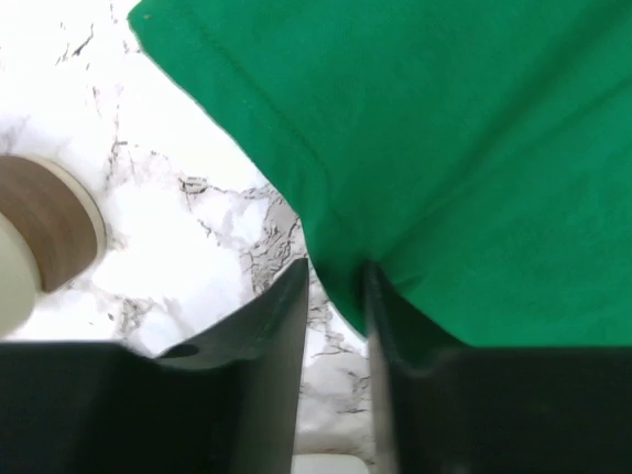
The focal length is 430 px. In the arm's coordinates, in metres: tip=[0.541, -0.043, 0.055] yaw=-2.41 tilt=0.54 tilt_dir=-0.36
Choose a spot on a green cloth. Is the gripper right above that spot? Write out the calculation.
Green cloth: at (474, 116)
Spot straight below the gripper: (343, 258)
Gap right in the picture ~ 0.040 m
Gap up in the picture ~ 0.051 m
Picture right, in the arm's axes = (cos(yaw), sin(yaw)) = (cos(-2.41), sin(-2.41)) = (-0.744, -0.668)
Picture up, in the arm's axes = (-sin(yaw), cos(yaw)) = (0.668, -0.744)
Move = gap right * picture right + gap up * picture up = 0.040 * (-0.744, -0.668) + 0.051 * (0.668, -0.744) = (0.004, -0.065) m
Target = tip + move = (0.541, -0.043) + (0.004, -0.065) = (0.545, -0.108) m
Length of the move = sqrt(0.004**2 + (-0.065)**2) = 0.065 m
Lined up (within 0.02 m)? 0.065 >= 0.02, so no
